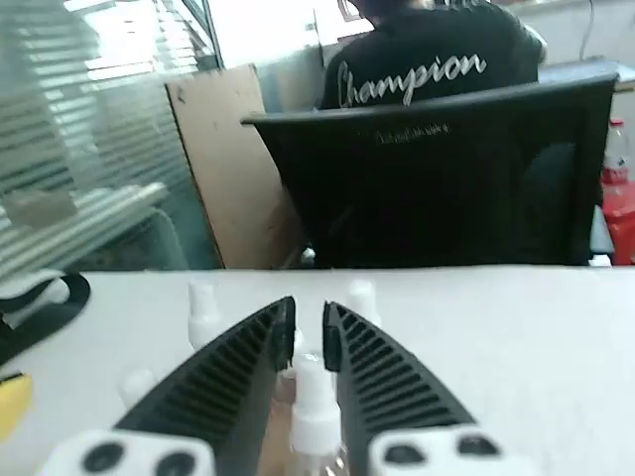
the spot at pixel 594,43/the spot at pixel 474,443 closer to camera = spot at pixel 474,443
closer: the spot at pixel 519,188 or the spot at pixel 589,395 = spot at pixel 589,395
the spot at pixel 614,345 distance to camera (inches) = 15.3
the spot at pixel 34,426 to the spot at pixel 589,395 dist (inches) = 19.0
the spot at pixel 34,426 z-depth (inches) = 16.3
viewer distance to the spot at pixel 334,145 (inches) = 24.3
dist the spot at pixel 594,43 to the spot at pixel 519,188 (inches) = 63.4
